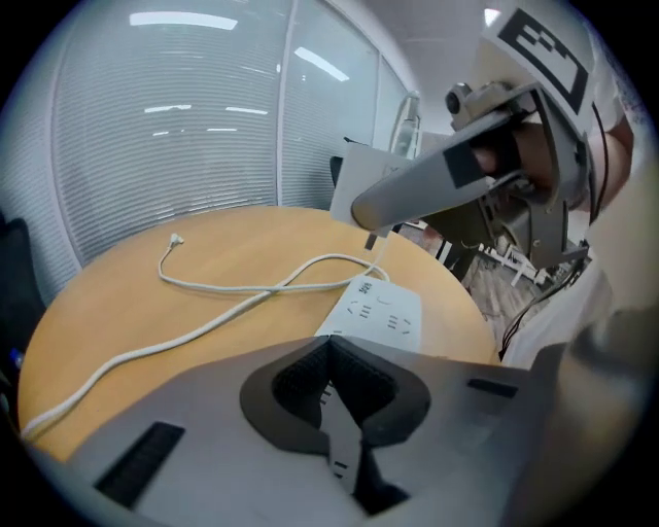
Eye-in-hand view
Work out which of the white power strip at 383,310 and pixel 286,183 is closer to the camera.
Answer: the white power strip at 383,310
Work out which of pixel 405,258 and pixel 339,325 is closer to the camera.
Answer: pixel 339,325
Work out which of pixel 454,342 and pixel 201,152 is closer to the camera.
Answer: pixel 454,342
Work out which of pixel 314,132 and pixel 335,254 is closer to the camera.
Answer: pixel 335,254
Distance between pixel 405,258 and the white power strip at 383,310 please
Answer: ~8.1 inches
